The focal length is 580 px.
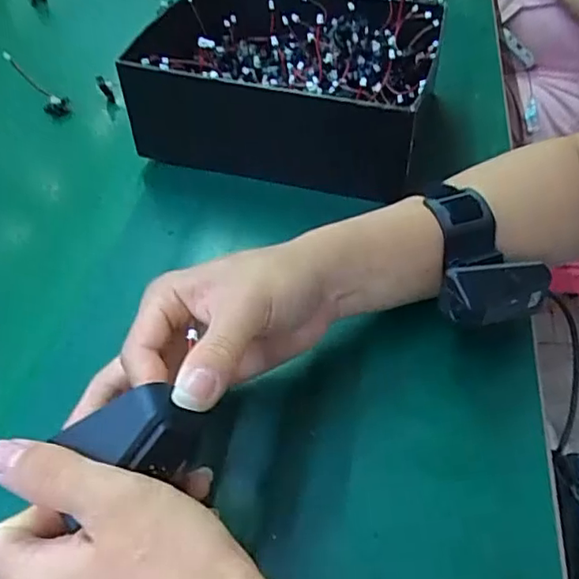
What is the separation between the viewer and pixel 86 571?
20.0 centimetres

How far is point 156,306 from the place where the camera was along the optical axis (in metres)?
0.28

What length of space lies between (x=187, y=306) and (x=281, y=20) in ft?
1.02

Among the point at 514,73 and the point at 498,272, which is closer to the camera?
the point at 498,272

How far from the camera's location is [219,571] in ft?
0.67

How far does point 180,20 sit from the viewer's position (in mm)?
529

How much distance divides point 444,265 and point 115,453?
208 mm

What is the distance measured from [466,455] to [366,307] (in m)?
0.10

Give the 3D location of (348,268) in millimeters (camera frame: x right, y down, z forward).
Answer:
(33, -12, 320)

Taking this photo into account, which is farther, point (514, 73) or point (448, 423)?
point (514, 73)

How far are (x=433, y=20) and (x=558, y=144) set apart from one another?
0.20m

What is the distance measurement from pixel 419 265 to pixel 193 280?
0.429ft

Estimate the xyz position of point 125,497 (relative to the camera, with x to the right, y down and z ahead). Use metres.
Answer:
(-0.057, 0.072, 0.208)

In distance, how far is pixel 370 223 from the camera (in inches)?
13.21

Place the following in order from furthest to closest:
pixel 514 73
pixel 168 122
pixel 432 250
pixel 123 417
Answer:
pixel 514 73, pixel 168 122, pixel 432 250, pixel 123 417

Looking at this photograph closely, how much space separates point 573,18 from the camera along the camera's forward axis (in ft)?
2.62

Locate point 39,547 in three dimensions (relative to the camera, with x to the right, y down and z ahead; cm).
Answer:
(-9.1, 9.3, 21.9)

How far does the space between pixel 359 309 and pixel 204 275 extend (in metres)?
0.10

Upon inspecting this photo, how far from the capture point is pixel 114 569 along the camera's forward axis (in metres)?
0.20

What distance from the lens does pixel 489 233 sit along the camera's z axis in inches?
13.52

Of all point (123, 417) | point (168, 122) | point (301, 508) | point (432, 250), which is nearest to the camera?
point (123, 417)

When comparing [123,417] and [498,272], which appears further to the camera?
[498,272]

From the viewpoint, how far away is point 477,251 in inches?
13.45
